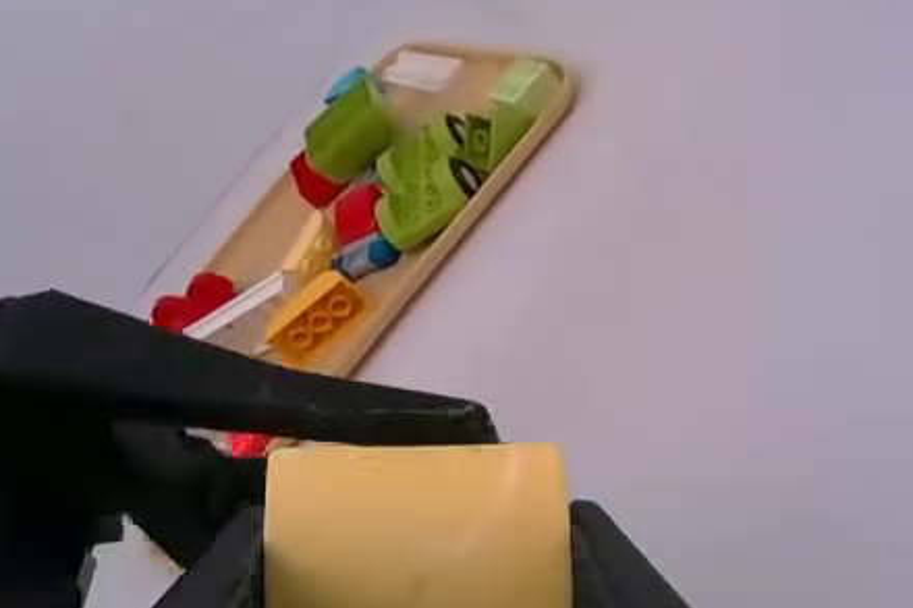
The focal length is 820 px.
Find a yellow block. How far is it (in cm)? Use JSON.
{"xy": [416, 565], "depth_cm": 8.1}
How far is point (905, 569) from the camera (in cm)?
22.4
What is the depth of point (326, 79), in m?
0.800
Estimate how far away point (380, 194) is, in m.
0.512
